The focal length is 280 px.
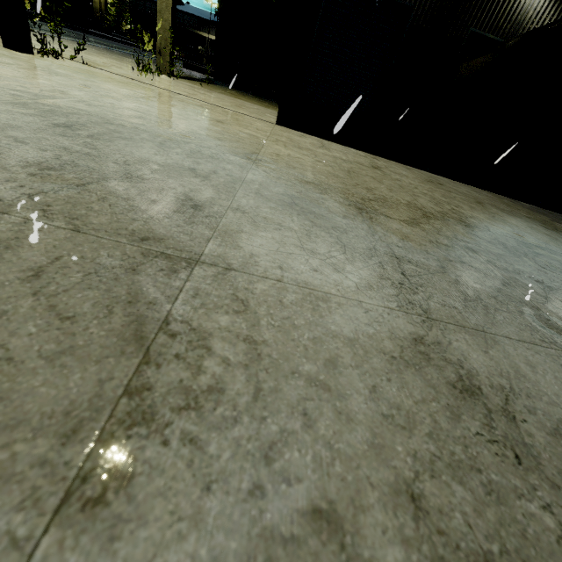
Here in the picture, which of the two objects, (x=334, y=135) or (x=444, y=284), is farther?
(x=334, y=135)

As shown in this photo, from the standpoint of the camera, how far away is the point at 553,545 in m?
0.40

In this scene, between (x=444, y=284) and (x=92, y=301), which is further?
(x=444, y=284)

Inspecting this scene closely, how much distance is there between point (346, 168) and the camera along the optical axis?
8.23ft

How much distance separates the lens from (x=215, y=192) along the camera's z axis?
1.16 meters

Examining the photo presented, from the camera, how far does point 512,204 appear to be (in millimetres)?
3715

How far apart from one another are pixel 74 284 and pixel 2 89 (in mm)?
1876

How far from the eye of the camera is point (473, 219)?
2152mm

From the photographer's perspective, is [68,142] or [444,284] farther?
[68,142]

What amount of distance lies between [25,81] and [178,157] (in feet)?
4.83

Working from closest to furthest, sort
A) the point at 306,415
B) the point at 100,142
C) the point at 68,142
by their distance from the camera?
1. the point at 306,415
2. the point at 68,142
3. the point at 100,142

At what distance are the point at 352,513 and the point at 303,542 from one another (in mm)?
77

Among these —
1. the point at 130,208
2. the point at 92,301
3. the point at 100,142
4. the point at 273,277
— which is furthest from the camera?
the point at 100,142

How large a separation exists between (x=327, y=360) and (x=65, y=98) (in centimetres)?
232

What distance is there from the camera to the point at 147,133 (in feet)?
5.41

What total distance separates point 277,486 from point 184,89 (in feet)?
17.6

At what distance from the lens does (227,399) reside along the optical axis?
1.46 ft

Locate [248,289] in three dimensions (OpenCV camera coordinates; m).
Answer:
(-0.08, 0.02, 0.69)

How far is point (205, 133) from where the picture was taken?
209cm

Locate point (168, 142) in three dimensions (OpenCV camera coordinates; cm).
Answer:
(-64, -78, 159)

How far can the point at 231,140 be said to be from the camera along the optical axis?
2.14m

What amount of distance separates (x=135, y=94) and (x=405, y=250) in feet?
9.67

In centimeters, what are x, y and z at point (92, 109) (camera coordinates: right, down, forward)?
(-118, -107, 175)
